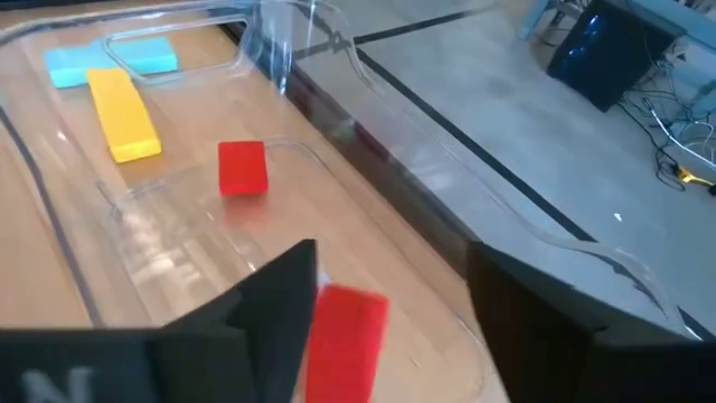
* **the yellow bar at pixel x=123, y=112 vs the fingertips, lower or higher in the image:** Higher
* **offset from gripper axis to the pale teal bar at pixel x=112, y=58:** Left: 214 millimetres, then up: 59 millimetres
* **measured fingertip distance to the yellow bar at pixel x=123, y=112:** 243 millimetres
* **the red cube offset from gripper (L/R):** Left: 86 millimetres
